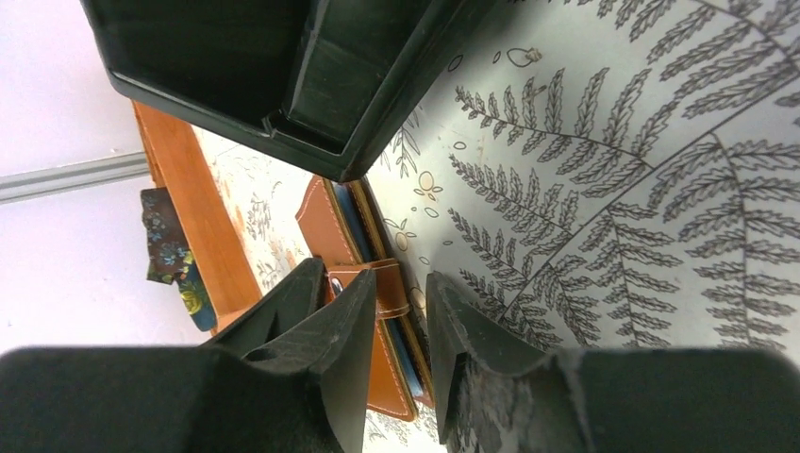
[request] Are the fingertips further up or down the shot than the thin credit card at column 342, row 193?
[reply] The fingertips are further down in the shot.
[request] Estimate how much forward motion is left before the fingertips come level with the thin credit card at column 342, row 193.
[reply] The thin credit card at column 342, row 193: 37 millimeters.
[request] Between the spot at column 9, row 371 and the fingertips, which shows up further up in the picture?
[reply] The fingertips are further up in the picture.
